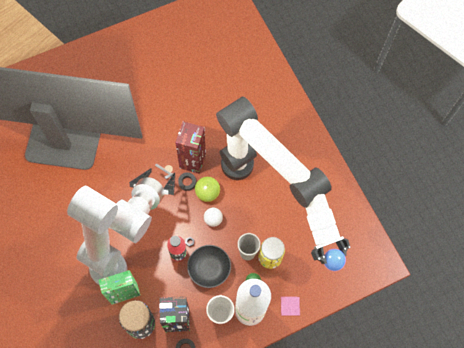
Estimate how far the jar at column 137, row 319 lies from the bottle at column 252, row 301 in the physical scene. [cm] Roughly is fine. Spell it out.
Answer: Thirty-three centimetres
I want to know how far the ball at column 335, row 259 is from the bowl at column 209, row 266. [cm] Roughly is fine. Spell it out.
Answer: Forty-one centimetres
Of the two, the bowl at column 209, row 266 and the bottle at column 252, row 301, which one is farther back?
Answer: The bowl
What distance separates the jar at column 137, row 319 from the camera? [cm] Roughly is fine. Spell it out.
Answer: One hundred seventy-seven centimetres
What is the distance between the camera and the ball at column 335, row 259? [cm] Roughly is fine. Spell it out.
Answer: One hundred seventy-five centimetres
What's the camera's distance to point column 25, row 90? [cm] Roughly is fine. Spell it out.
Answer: One hundred seventy-nine centimetres
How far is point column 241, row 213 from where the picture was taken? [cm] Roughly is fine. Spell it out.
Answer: Two hundred four centimetres
